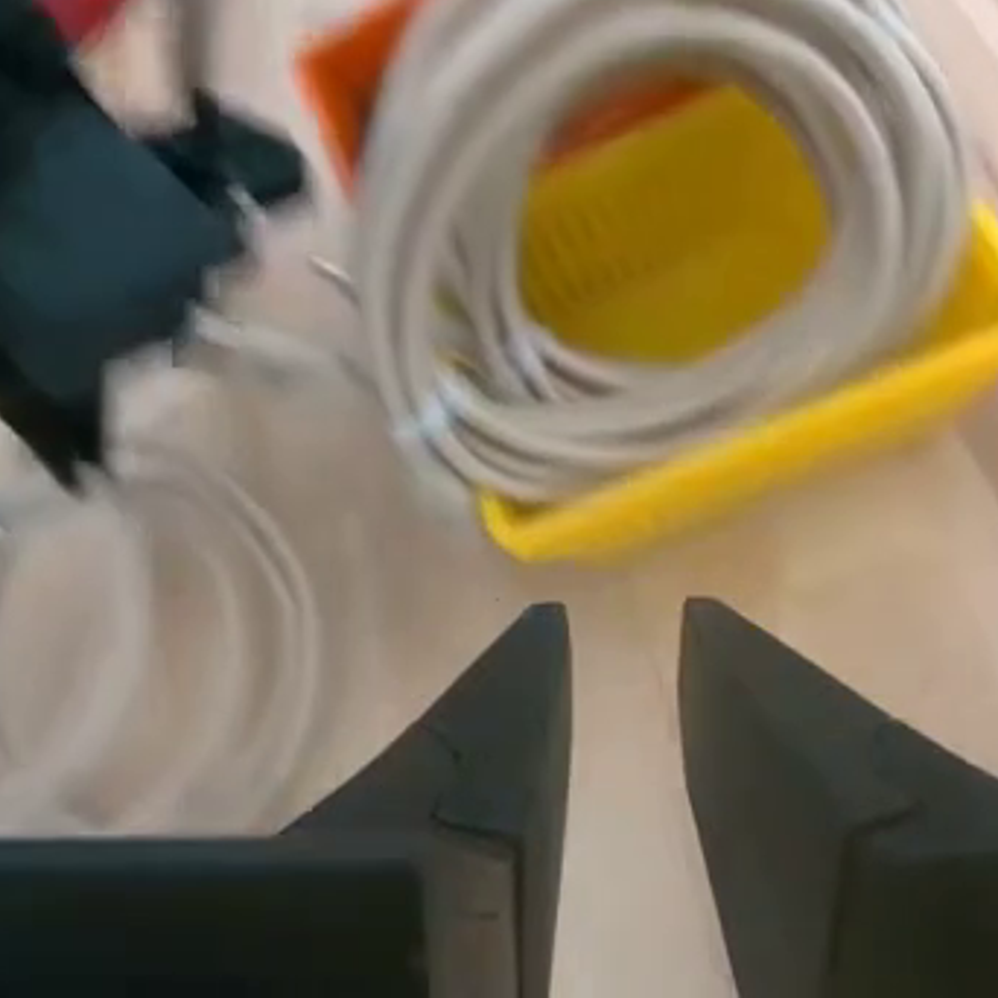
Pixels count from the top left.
Operator: If you want to line up with the yellow basket at column 678, row 214, is it a left or a right move?
Robot: right
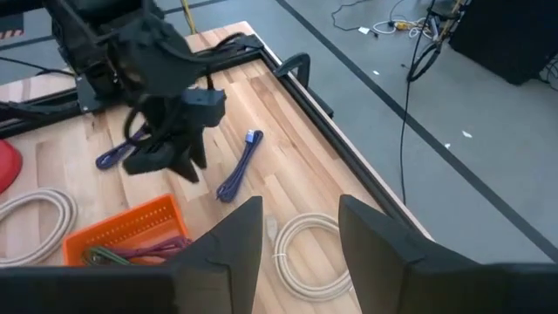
Operator: If you want to line up with the orange basket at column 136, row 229, is it a left or a right move?
Robot: left
